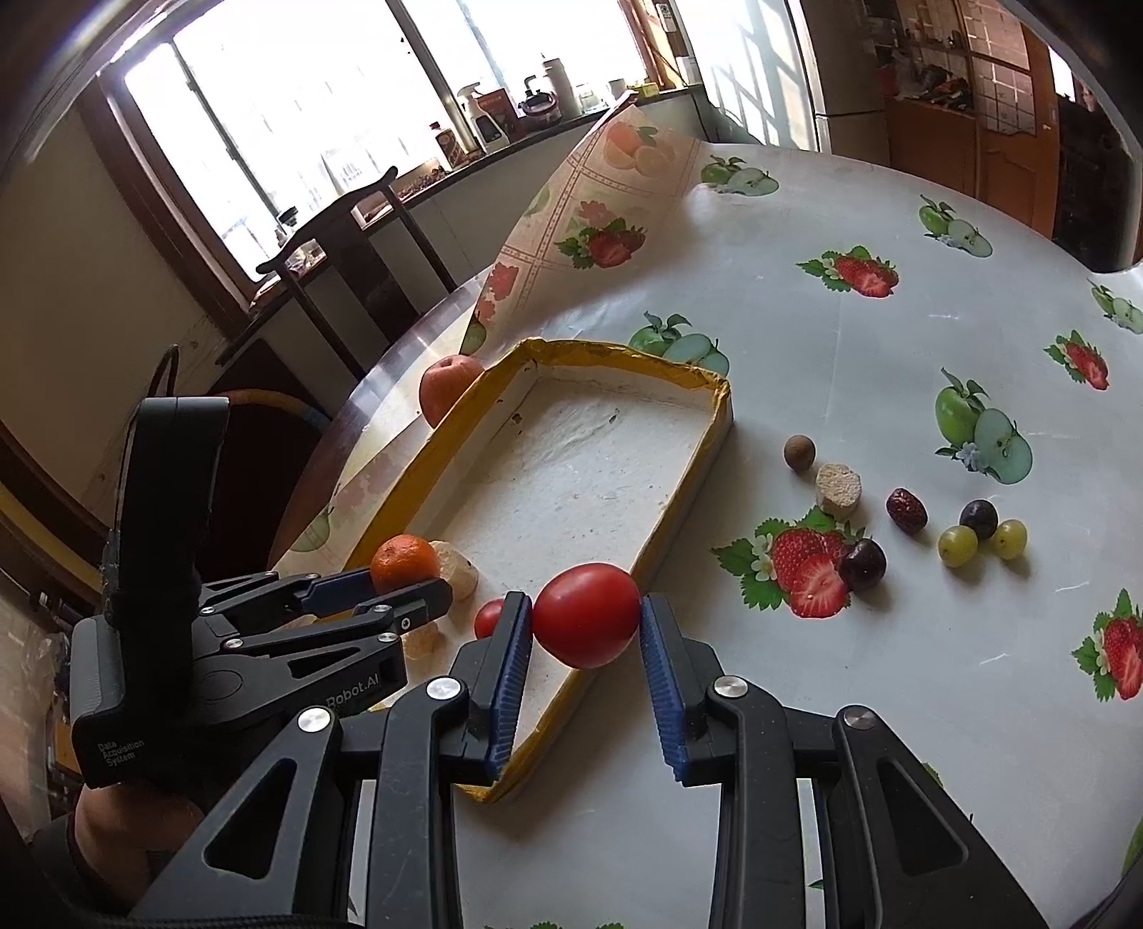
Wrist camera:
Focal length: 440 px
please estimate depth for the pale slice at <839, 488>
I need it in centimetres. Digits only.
23.1
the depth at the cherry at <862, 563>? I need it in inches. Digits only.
7.8
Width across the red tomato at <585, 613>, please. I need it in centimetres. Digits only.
2.9
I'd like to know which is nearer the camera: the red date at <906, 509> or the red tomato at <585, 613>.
red tomato
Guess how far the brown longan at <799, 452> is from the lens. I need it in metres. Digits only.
0.250
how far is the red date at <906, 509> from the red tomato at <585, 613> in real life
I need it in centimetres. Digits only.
21.0
